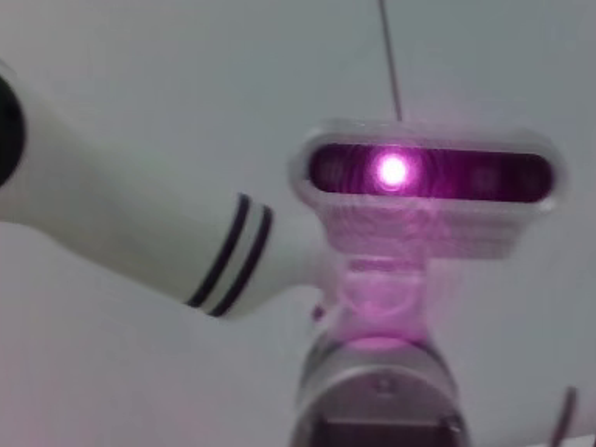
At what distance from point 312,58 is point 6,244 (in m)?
0.27

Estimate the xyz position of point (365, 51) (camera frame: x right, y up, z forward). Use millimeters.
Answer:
(51, 131, 715)

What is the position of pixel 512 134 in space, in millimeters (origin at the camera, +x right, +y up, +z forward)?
(170, 71, 732)

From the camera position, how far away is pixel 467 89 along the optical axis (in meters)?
0.72

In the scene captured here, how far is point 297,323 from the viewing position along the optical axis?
751 mm

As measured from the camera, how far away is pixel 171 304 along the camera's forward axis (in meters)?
0.74

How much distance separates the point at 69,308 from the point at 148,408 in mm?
100

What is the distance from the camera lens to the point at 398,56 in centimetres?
71.6

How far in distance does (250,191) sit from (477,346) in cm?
22.5

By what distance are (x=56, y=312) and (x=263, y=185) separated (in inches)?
7.24

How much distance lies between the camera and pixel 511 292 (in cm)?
75.6

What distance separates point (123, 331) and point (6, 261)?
0.10 meters

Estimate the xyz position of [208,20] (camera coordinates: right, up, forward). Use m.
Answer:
(-0.065, 0.150, 0.706)

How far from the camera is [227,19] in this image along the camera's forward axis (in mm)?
707

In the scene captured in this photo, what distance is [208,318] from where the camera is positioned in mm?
747

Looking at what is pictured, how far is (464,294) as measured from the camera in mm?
754

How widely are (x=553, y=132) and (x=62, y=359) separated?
421mm

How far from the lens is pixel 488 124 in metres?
0.73
